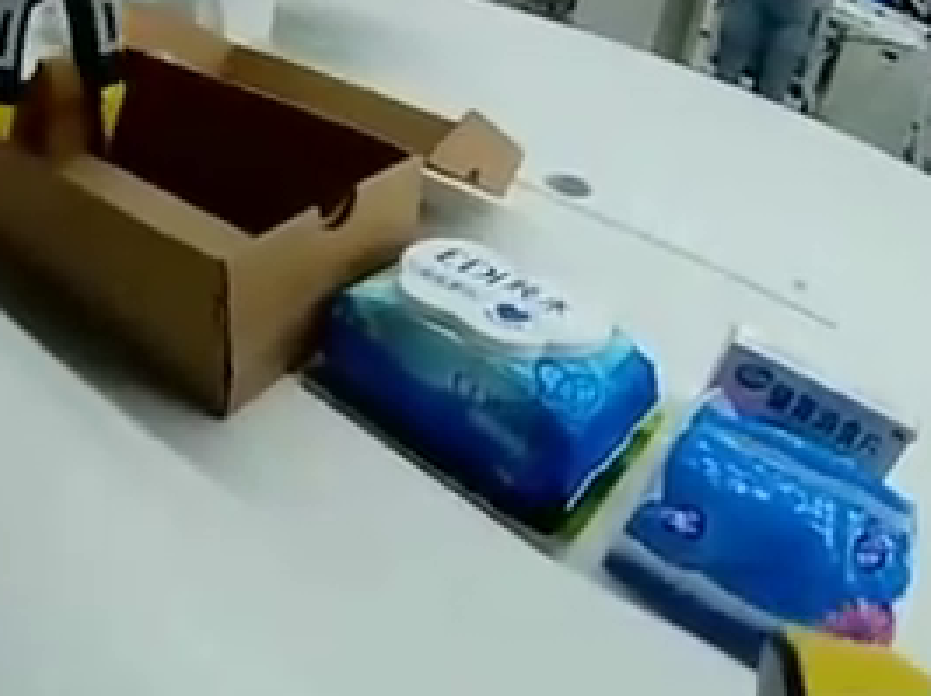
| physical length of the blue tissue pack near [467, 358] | 0.145 meters |
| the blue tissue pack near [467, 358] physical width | 0.103 meters |
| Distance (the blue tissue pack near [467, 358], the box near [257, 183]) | 0.220 meters |
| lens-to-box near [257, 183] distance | 0.477 meters |
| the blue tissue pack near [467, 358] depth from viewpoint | 0.318 meters |
